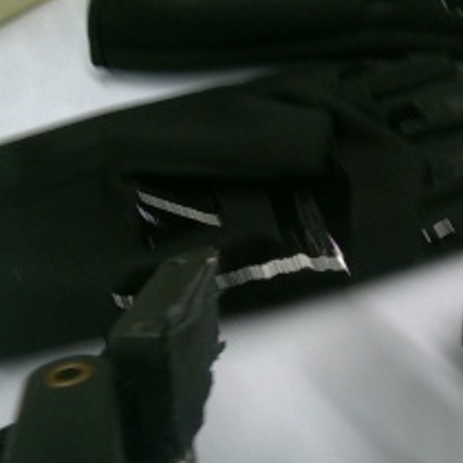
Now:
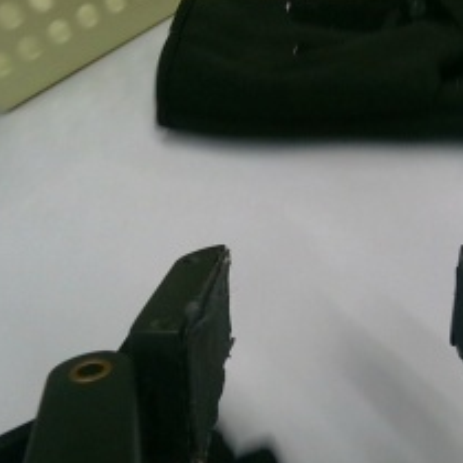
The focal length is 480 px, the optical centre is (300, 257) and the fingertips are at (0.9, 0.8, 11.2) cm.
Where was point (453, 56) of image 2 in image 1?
out of view
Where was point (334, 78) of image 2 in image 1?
[263, 3]
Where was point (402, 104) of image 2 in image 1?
[331, 24]
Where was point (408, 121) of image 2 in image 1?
[338, 41]
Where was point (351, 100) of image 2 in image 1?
[282, 23]
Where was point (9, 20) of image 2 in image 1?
out of view
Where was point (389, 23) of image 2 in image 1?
out of view
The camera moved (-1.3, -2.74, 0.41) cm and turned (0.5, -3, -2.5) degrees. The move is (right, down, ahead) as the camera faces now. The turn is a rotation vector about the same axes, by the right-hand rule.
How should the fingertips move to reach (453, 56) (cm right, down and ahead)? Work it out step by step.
Same point in image 1: out of view, so can't triangulate
Estimated depth: about 18.1 cm
Right of the camera = (x - centre x) * depth / focal length = (453 - 300) * 18.1 / 480 = 5.8 cm
Down from the camera = (y - centre y) * depth / focal length = (56 - 257) * 18.1 / 480 = -7.6 cm
Offset = (right, down, depth) - fingertips = (5.8, -7.6, 18.1) - (0.9, 0.8, 11.2) = (4.9, -8.4, 6.9) cm
Is that point where the fingertips would close? no
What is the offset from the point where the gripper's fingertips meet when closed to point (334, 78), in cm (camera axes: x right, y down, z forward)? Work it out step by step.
Same point in image 1: (263, 3)
Lens distortion: small
Corrected for the turn = (263, 3) rotated by (-0.5, 3, 2.5) degrees = (299, 8)
Parallax in y = 8 - 78 = -70 px
Pixels from centre = 8 - 257 = -249 px
Depth = (focal length * move down - pixels from centre * move ahead) / parallax = (480 * (-2.74) - (-249) * 0.41) / (-70) = (-1315.2 - (-102.09)) / (-70) = -1213.11 / (-70) = 17.3 cm
Right of the camera = (x - centre x) * depth / focal length = (334 - 300) * 17.3 / 480 = 1.2 cm
Down from the camera = (y - centre y) * depth / focal length = (78 - 257) * 17.3 / 480 = -6.5 cm
Offset = (right, down, depth) - fingertips = (1.2, -6.5, 17.3) - (0.9, 0.8, 11.2) = (0.3, -7.3, 6.1) cm
Is that point where the fingertips would close? no
